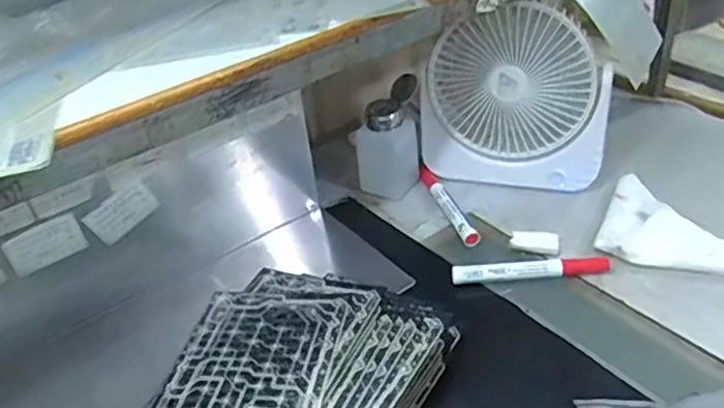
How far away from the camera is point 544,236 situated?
63.5 centimetres

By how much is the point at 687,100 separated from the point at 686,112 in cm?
4.5

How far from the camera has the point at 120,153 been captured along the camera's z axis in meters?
0.409

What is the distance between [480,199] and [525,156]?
68 millimetres

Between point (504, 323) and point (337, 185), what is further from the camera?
point (337, 185)

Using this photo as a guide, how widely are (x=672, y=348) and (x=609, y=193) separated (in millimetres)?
204

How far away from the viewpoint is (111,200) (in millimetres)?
569

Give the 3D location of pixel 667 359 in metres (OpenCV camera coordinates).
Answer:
(0.246, 0.125, 0.510)

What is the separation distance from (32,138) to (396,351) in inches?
10.75

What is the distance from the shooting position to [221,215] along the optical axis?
0.655m

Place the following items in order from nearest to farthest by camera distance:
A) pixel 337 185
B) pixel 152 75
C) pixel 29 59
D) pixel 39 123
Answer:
pixel 39 123, pixel 152 75, pixel 29 59, pixel 337 185

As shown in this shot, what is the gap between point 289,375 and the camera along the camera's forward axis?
445mm

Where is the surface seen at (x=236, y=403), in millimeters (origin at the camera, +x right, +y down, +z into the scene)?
(-85, 135, 429)

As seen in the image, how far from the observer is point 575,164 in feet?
2.229

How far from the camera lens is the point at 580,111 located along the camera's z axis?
0.646m

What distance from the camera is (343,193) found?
2.449 feet

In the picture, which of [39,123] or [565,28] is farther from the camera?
[565,28]

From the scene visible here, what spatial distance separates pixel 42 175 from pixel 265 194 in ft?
0.980

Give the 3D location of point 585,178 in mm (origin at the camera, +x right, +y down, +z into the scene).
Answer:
(243, -27, 686)

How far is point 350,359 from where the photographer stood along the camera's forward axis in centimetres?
45.1

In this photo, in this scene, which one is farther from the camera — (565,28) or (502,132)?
(502,132)

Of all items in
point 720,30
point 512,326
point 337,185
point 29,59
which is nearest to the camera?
point 29,59

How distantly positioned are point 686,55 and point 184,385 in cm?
84.7
